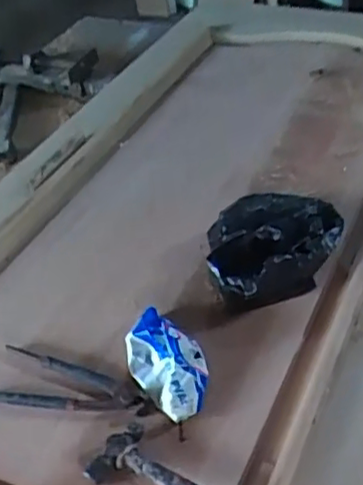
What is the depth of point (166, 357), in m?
0.752
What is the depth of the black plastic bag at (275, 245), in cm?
87.9
